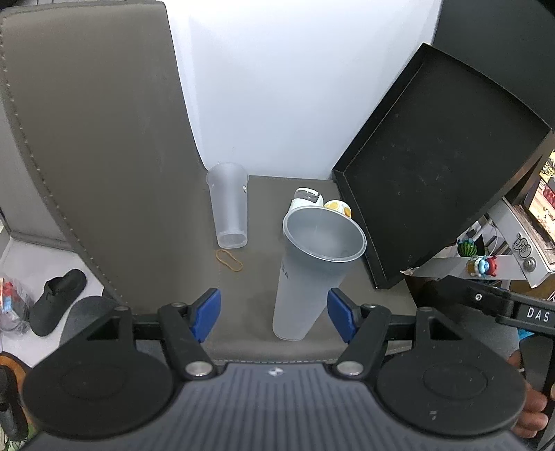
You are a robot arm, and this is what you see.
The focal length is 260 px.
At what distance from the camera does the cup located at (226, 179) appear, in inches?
18.3 in

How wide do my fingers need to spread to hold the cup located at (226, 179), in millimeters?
63 mm

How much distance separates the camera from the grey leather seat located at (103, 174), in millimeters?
175 mm

